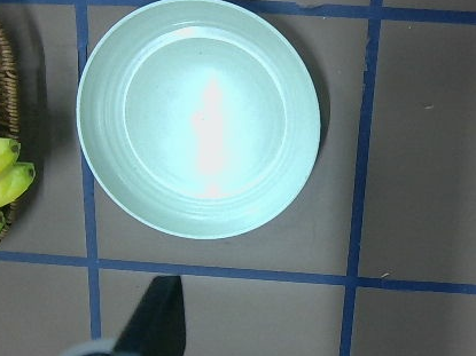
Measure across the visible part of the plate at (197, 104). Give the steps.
True size ≈ 19.4 cm
Edges: (77, 117), (319, 117)
Apparent size = 319 - 77 = 242 px
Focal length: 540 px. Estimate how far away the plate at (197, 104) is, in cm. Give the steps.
Distance from the camera = focal length * true size / apparent size = 540 * 19.4 / 242 = 43.3 cm
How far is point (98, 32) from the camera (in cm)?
43.8
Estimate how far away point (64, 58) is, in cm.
44.5
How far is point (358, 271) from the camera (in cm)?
48.3
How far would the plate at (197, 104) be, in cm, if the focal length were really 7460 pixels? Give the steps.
Distance from the camera = focal length * true size / apparent size = 7460 * 19.4 / 242 = 598.0 cm
